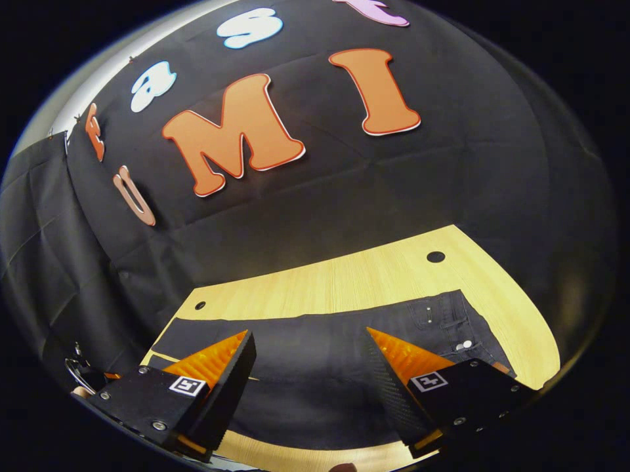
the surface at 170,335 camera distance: 506 millimetres
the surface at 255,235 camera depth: 623 millimetres
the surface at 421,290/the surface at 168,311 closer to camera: the surface at 421,290
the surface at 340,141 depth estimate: 455 millimetres
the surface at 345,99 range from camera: 388 millimetres
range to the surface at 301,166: 493 millimetres
